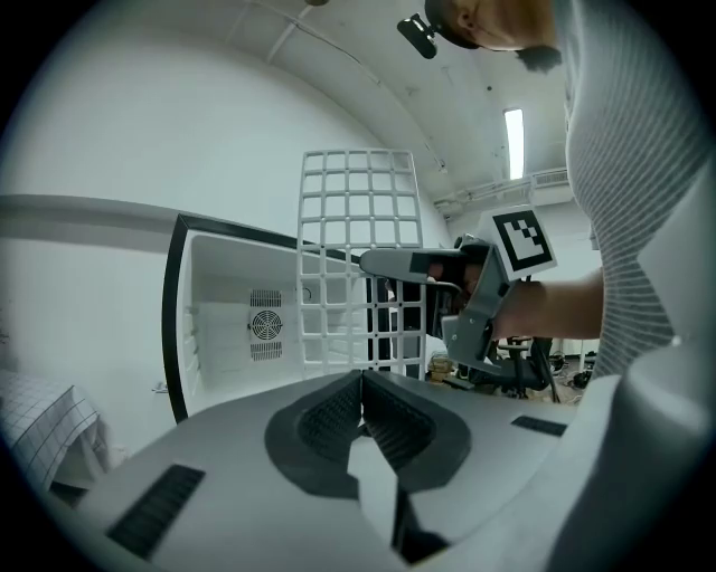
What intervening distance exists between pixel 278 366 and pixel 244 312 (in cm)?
18.3

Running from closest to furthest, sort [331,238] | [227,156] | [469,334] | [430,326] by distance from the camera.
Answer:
[469,334] < [430,326] < [227,156] < [331,238]

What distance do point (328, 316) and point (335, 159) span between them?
122.5 cm

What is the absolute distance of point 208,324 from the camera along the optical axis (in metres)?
0.32

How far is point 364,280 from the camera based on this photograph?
428mm

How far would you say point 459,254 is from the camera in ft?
0.45

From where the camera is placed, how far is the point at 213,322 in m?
0.33

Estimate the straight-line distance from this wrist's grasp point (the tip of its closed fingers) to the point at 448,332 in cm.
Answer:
8.9

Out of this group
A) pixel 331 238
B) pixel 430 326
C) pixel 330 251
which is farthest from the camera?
pixel 331 238

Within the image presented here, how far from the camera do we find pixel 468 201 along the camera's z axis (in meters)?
2.52

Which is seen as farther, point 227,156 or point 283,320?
point 227,156

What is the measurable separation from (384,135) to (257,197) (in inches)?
71.66

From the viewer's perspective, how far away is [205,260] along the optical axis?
0.854 ft

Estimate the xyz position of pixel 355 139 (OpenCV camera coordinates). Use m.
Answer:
(-0.022, -1.416, 1.326)

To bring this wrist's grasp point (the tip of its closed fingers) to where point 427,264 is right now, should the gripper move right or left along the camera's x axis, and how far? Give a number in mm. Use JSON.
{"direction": "right", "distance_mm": 58}

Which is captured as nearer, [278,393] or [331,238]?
[278,393]

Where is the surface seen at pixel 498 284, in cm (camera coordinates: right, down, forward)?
(11.7, -0.1, 11.7)

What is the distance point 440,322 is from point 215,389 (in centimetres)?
50.6

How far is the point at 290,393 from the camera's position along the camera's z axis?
0.07 metres

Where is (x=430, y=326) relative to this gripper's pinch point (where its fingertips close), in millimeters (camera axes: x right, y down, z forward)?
(74, -7, 70)

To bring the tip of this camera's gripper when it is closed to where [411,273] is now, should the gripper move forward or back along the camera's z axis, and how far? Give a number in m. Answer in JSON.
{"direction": "forward", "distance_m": 0.046}

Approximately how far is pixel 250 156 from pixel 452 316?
1.10 metres

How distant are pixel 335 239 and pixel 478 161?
2.60 meters

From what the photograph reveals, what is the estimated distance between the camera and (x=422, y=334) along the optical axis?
0.18 meters

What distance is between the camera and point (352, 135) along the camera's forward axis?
1307 millimetres

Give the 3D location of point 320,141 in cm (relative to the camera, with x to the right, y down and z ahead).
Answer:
(-27.5, -108.1, 102.0)

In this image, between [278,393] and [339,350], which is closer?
[278,393]
